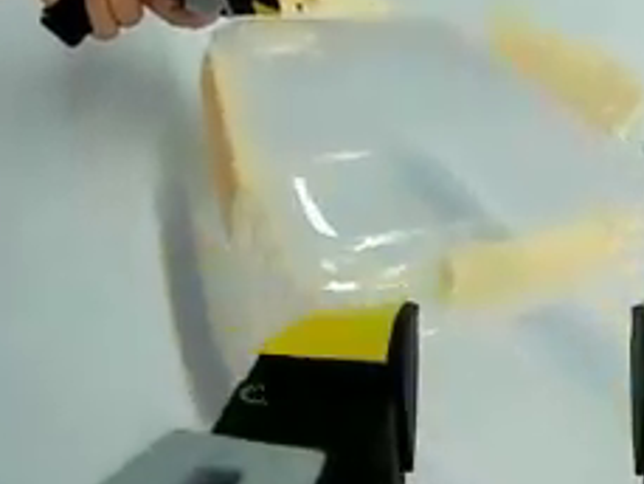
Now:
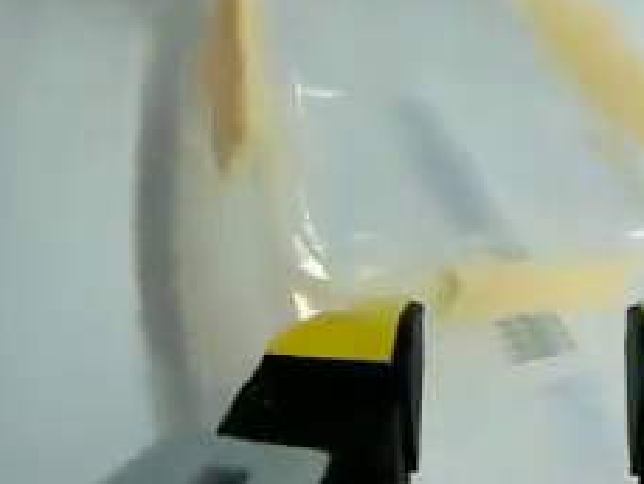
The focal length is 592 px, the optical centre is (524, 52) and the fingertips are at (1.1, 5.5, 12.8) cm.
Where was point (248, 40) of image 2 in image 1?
[232, 127]
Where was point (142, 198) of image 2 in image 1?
[174, 294]
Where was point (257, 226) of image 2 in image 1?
[271, 276]
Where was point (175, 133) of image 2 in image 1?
[193, 232]
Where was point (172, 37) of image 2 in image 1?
[175, 153]
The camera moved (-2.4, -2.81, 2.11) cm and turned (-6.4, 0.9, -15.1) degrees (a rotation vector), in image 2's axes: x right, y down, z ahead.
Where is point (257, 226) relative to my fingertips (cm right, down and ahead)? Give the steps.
Match in image 1: (271, 276)
Lens distortion: large, but it mostly cancels out here
Without the rotation = (271, 276) rotated by (6.4, -0.9, 15.1) degrees = (227, 133)
Shift in y = 133 - 226 = -93 px
Pixels from centre = 133 - 52 = 81 px
Depth = (focal length * move down - pixels from centre * move ahead) / shift = (592 * (-2.81) - 81 * 2.11) / (-93) = (-1663.52 - 170.91) / (-93) = -1834.43 / (-93) = 19.7 cm
Right of the camera: about -9.9 cm
Down from the camera: about 6.4 cm
Offset = (right, down, depth) - fingertips = (-9.9, 6.4, 19.7) - (1.1, 5.5, 12.8) = (-11.0, 0.9, 6.9) cm
Between the fingers? no
